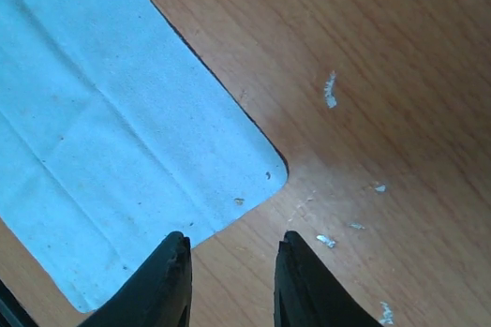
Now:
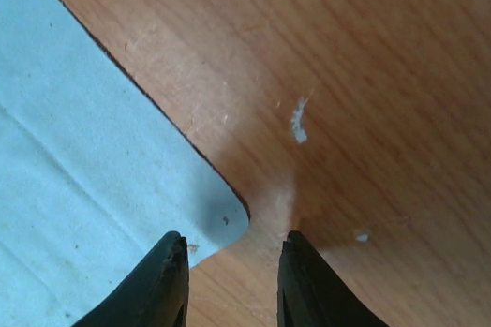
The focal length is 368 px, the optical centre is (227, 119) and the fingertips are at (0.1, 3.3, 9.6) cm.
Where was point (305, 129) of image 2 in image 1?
[335, 96]
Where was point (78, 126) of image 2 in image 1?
[152, 97]
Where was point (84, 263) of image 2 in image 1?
[144, 219]
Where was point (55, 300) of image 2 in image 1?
[115, 254]
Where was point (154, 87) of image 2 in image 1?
[217, 65]
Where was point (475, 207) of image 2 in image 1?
[472, 159]
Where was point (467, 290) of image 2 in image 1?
[468, 234]
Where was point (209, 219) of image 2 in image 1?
[254, 175]
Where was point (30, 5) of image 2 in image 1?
[125, 1]
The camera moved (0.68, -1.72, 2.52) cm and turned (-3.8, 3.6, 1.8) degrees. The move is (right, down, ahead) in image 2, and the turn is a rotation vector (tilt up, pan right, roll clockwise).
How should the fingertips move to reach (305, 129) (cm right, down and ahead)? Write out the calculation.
Same point in image 1: (335, 96)
Lens distortion: small
Without the rotation = (335, 96) rotated by (3.8, -3.6, -1.8) degrees = (310, 69)
Parallax in y = 69 - 129 = -60 px
Pixels from centre = 69 - 119 = -50 px
Depth = (focal length × move down - pixels from centre × move ahead) / parallax = (368 × (-1.72) - (-50) × 2.52) / (-60) = (-632.96 - (-126)) / (-60) = -506.96 / (-60) = 8.4 cm
Right of the camera = (x - centre x) × depth / focal length = (305 - 227) × 8.4 / 368 = 1.8 cm
Down from the camera = (y - centre y) × depth / focal length = (129 - 119) × 8.4 / 368 = 0.2 cm
Offset = (right, down, depth) - fingertips = (1.8, 0.2, 8.4) - (0.1, 3.3, 9.6) = (1.7, -3.1, -1.2) cm
Is that point where the fingertips would close? no
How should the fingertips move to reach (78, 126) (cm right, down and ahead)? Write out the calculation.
Same point in image 1: (152, 97)
Lens distortion: small
Without the rotation = (152, 97) rotated by (3.8, -3.6, -1.8) degrees = (126, 75)
Parallax in y = 75 - 126 = -51 px
Pixels from centre = 75 - 119 = -44 px
Depth = (focal length × move down - pixels from centre × move ahead) / parallax = (368 × (-1.72) - (-44) × 2.52) / (-51) = (-632.96 - (-110.88)) / (-51) = -522.08 / (-51) = 10.2 cm
Right of the camera = (x - centre x) × depth / focal length = (78 - 227) × 10.2 / 368 = -4.1 cm
Down from the camera = (y - centre y) × depth / focal length = (126 - 119) × 10.2 / 368 = 0.2 cm
Offset = (right, down, depth) - fingertips = (-4.1, 0.2, 10.2) - (0.1, 3.3, 9.6) = (-4.2, -3.1, 0.6) cm
Is that point where the fingertips would close? no
